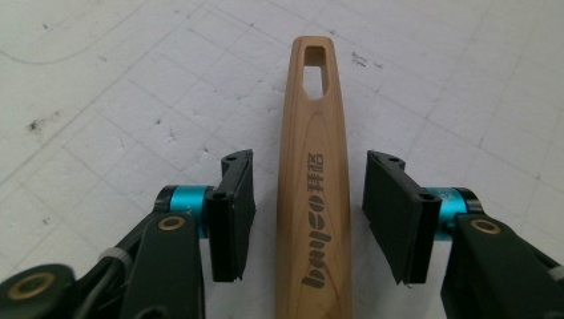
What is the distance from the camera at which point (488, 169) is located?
117 millimetres

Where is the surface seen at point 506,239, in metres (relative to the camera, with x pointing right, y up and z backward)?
(0.049, -0.018, -0.062)

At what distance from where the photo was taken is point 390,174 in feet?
0.26

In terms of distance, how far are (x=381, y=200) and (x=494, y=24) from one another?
130 mm

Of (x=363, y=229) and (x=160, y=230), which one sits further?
(x=363, y=229)

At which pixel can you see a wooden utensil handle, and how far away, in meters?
(313,200), 0.088 meters

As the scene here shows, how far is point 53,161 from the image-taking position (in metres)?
0.12

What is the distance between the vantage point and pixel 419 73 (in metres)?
0.14

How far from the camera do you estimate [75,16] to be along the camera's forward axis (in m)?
0.15

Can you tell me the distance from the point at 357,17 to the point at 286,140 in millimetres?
92

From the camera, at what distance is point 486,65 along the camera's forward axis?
0.14m

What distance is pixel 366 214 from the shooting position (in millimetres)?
99

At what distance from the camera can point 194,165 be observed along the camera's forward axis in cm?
11.7

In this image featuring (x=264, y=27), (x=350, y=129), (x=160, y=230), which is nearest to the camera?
(x=160, y=230)

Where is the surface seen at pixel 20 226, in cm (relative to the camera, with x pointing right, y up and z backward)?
(-9.8, -2.5, -10.7)

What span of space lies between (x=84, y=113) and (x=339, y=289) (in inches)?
4.94

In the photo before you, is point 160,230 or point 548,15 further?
point 548,15

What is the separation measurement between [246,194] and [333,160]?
0.098ft
